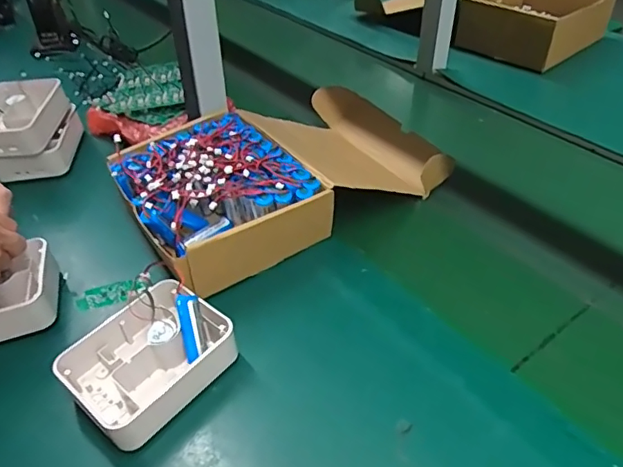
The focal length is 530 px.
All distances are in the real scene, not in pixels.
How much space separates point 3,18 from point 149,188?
2.868ft

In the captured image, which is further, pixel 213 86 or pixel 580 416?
pixel 213 86

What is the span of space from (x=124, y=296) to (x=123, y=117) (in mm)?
331

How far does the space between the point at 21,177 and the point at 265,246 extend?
385mm

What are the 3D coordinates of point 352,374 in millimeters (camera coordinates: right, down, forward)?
(36, 123, 460)

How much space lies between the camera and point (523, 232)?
626 millimetres

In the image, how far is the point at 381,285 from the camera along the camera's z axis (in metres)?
0.535

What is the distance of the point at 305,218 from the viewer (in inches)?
21.47

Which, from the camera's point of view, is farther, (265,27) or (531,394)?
(265,27)

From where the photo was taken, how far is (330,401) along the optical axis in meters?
0.442

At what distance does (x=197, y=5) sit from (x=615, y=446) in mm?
578

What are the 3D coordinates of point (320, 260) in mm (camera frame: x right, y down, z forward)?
(10, 29, 560)

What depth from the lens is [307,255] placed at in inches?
22.34

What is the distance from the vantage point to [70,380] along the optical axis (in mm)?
447

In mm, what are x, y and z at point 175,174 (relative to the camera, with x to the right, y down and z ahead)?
(-145, -63, 560)

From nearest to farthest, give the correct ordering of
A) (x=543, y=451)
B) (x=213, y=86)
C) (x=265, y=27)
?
(x=543, y=451)
(x=213, y=86)
(x=265, y=27)

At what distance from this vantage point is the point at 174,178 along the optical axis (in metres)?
0.560

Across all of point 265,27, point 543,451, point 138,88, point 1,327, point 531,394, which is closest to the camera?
point 543,451

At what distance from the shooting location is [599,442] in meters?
0.409

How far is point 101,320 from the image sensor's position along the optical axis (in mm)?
468

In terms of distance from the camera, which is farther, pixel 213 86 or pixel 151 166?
pixel 213 86

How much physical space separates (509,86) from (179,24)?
0.577 m

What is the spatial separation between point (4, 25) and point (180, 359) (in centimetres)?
103.4
